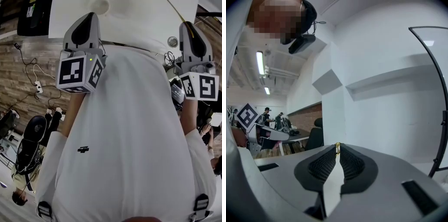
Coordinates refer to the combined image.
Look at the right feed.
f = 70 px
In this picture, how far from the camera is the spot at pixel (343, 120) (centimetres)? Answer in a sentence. I'd say 62.6 cm.
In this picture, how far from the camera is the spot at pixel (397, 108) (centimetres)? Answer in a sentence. I'd say 45.4 cm.
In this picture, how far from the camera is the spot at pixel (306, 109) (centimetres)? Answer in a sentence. I'd say 176.9 cm.
